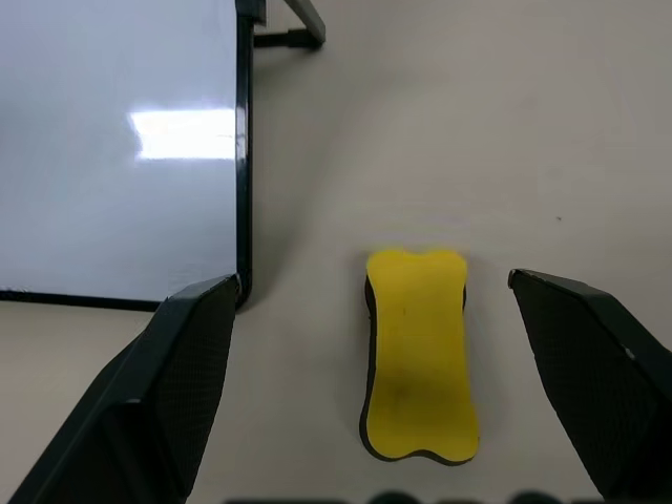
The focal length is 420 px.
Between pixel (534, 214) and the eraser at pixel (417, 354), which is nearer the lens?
That would be the eraser at pixel (417, 354).
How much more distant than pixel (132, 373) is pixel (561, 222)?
Roughly 9.7 cm.
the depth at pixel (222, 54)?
I'd say 13.1 cm.
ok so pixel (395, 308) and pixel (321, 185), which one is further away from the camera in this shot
Probably pixel (321, 185).
